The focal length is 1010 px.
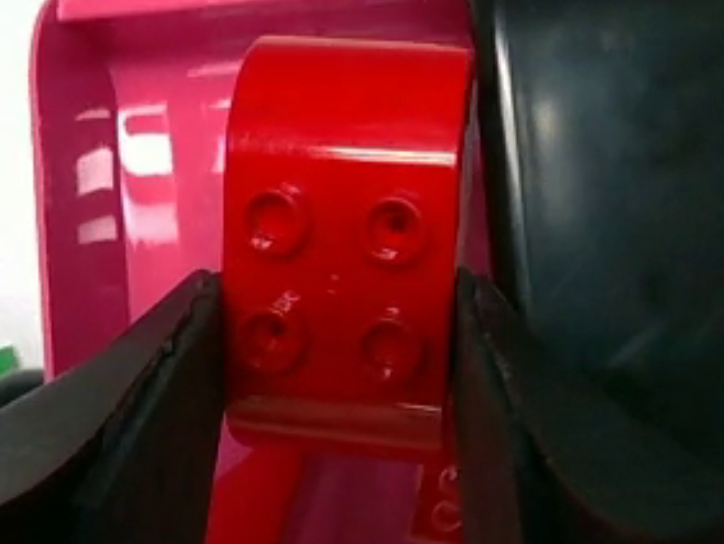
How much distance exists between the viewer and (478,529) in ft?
0.374

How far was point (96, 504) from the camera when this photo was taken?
8.2cm

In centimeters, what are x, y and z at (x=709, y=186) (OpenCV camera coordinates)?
(5.7, -1.4, 16.2)

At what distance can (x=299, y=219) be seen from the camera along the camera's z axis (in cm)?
13.6

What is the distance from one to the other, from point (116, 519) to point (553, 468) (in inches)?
1.48

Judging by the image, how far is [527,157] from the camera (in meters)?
0.161

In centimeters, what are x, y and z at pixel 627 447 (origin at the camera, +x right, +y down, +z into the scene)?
(2.2, 1.5, 8.5)

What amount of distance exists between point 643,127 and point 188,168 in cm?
9.8

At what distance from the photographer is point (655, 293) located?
0.530 feet

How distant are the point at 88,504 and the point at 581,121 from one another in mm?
107

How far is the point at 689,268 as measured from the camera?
0.530 feet

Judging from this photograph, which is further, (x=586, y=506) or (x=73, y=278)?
(x=73, y=278)

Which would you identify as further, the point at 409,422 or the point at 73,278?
the point at 73,278

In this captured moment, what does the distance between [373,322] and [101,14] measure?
3.78 inches

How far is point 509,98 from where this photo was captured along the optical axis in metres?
0.161

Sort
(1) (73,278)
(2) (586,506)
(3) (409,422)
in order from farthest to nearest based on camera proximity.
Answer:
1. (1) (73,278)
2. (3) (409,422)
3. (2) (586,506)

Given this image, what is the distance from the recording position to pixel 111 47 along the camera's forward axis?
206 millimetres

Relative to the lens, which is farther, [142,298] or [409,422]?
[142,298]

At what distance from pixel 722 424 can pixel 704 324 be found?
0.053 ft

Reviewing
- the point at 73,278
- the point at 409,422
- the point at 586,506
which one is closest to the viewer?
the point at 586,506

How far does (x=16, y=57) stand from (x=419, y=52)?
0.237 metres

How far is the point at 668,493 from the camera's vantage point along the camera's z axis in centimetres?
7.4

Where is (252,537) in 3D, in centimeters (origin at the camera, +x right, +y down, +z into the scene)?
(-2.2, 5.3, 20.9)
